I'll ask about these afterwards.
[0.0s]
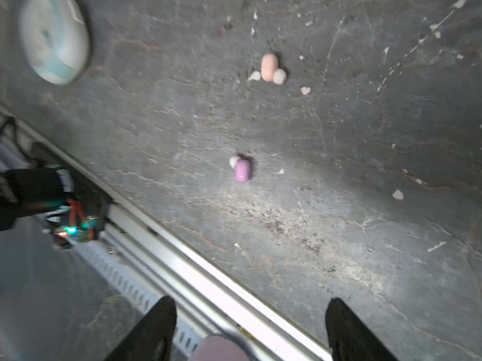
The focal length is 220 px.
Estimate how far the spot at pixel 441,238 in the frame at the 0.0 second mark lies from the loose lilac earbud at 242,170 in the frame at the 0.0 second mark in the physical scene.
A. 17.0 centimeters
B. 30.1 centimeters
A

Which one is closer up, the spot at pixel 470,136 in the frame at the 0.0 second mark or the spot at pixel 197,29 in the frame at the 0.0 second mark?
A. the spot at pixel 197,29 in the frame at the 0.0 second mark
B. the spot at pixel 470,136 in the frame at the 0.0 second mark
B

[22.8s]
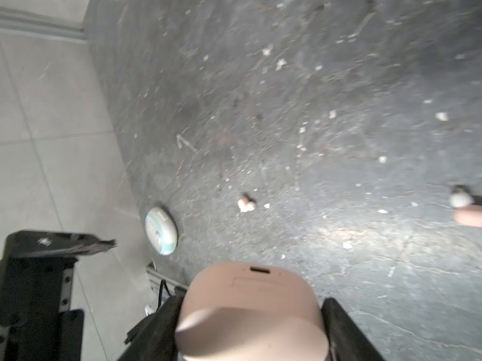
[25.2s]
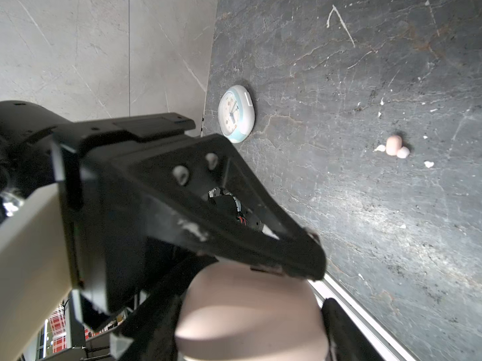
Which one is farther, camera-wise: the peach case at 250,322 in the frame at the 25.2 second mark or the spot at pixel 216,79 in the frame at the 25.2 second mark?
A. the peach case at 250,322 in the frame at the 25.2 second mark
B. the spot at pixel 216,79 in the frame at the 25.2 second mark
B

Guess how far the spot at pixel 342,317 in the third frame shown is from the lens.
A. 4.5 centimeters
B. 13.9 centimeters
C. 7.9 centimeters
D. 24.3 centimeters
C

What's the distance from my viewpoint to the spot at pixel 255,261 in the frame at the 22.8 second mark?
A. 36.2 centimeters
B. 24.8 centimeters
A

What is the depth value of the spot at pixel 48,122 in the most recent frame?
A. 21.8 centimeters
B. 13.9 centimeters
B

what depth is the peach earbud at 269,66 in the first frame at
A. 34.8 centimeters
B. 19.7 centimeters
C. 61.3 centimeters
B

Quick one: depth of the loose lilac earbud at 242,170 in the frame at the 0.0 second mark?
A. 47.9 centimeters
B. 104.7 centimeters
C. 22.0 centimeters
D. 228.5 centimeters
C

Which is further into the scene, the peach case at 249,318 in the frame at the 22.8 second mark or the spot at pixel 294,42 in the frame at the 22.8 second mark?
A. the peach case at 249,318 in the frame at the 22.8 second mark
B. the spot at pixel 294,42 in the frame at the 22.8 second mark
B

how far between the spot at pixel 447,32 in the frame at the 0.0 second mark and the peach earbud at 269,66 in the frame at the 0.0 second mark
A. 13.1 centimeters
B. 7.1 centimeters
A

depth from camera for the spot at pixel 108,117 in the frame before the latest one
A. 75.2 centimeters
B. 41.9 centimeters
A

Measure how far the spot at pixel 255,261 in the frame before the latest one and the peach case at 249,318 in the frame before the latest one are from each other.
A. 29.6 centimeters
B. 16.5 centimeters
A

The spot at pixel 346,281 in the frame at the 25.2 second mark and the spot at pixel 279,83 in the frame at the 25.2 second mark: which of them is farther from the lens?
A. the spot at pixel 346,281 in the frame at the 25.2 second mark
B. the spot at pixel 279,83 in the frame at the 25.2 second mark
B

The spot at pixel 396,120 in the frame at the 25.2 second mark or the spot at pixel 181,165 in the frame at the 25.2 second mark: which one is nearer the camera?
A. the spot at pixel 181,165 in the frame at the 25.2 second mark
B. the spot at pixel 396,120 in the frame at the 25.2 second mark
A

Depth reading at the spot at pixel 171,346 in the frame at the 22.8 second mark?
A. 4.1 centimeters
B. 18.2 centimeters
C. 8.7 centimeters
C

